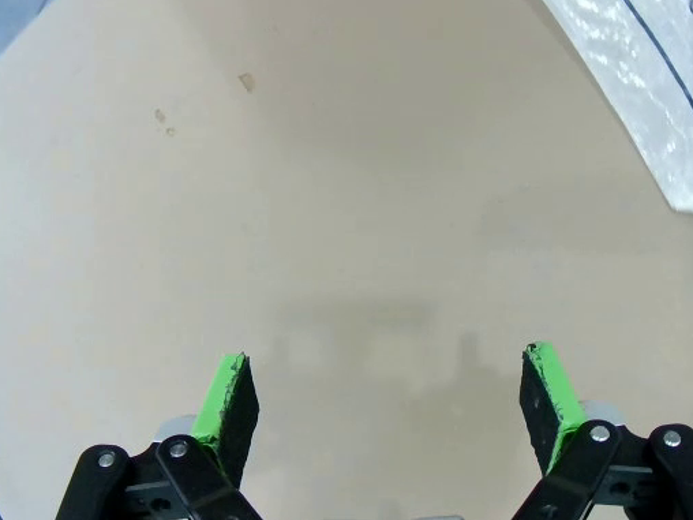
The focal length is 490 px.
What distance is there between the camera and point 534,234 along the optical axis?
0.235 meters

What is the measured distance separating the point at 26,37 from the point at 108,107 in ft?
0.437

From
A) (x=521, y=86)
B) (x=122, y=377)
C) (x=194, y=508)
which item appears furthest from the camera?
(x=122, y=377)

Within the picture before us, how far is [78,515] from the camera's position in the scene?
7.9cm

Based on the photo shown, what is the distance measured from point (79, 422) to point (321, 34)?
0.286 meters

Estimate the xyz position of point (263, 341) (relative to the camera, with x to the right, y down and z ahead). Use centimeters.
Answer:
(-4.4, 4.4, 26.0)

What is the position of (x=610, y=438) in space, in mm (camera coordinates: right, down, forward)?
(57, 40, 92)

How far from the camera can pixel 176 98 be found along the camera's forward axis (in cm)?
27.8

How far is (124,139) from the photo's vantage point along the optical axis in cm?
28.4

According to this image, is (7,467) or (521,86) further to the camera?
(7,467)

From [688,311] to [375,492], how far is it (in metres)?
0.192

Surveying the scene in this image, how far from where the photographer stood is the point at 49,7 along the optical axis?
31.0 centimetres

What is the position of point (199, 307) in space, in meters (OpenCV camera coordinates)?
(-0.082, 0.027, 0.268)

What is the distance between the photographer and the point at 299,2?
10.45 inches

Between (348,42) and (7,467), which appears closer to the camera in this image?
(348,42)

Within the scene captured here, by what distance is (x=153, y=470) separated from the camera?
9.8 cm

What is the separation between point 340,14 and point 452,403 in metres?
0.222

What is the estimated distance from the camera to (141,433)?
0.898ft

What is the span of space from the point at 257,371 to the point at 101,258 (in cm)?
12.3

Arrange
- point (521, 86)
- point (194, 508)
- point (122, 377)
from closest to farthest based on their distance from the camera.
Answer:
1. point (194, 508)
2. point (521, 86)
3. point (122, 377)

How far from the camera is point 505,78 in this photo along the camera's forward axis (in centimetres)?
24.0

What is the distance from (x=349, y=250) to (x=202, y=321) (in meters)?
0.092

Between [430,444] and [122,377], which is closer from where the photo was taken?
[430,444]
